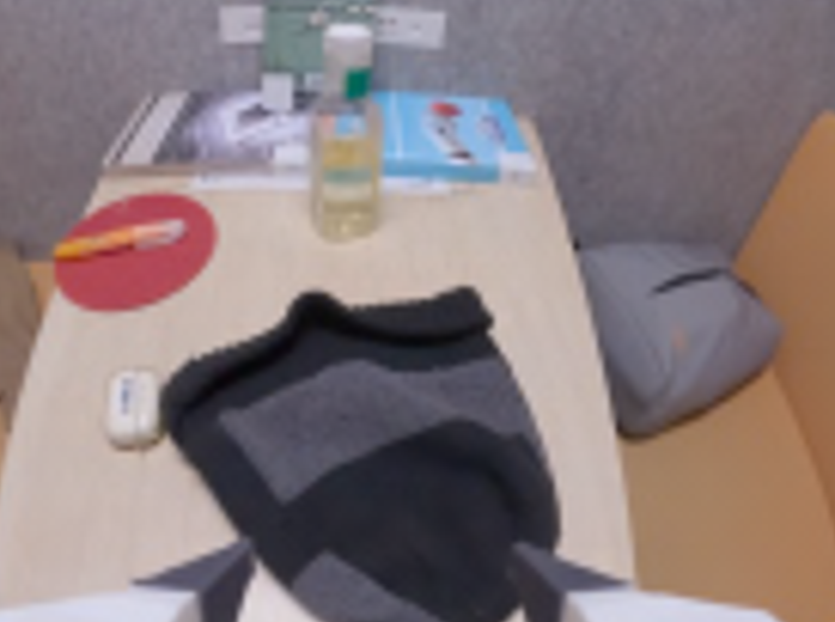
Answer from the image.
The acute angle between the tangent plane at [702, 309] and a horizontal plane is 12 deg.
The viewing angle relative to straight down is 43 deg.
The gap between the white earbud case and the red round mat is 99 mm.
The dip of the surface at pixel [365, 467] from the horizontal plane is 7 deg.
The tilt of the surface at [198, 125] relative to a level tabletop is 2 deg.
